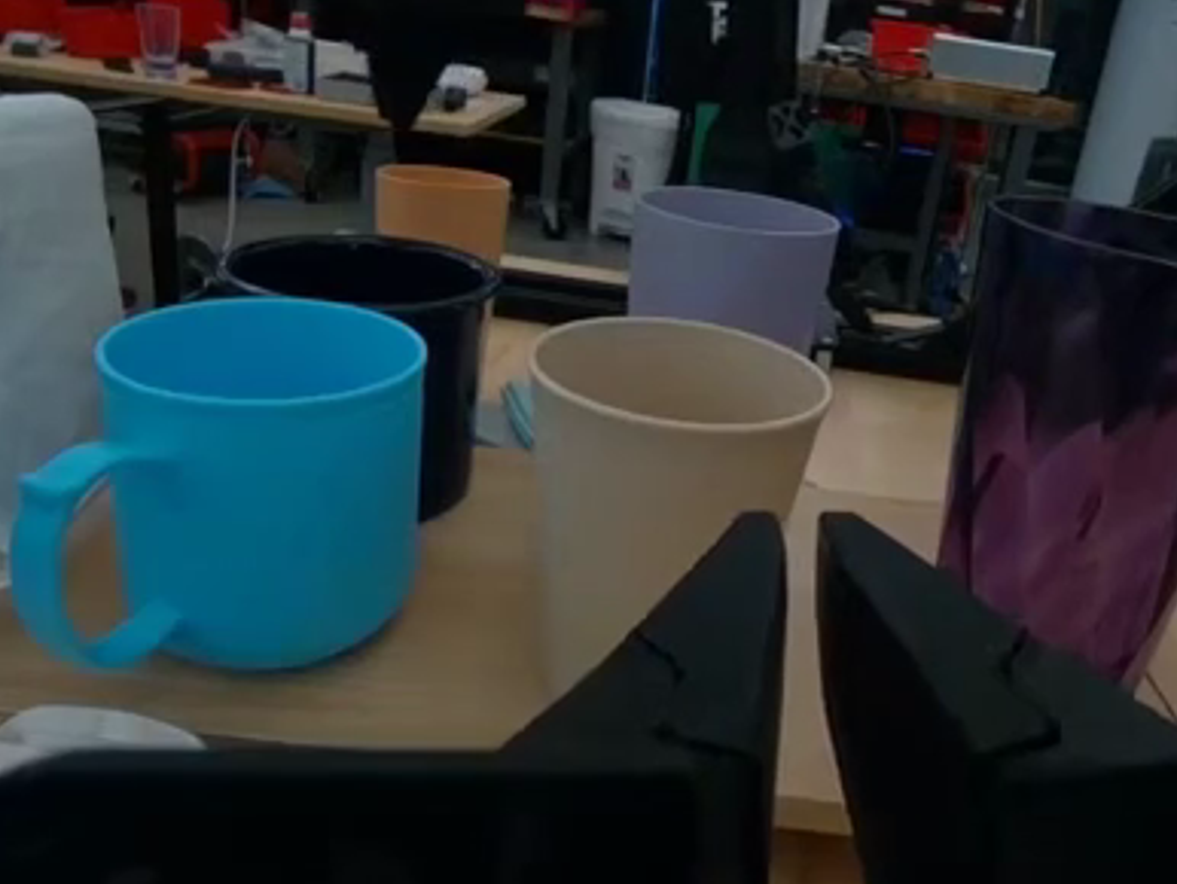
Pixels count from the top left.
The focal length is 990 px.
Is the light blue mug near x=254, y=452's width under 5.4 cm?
Nope.
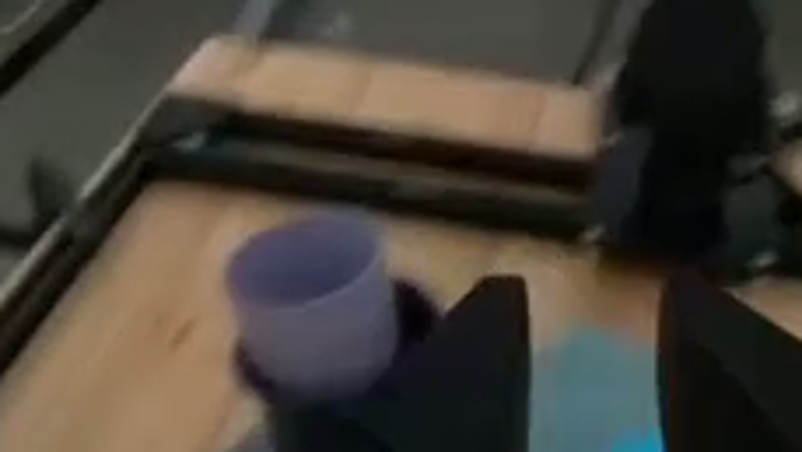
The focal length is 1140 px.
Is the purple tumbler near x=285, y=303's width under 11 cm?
Yep.
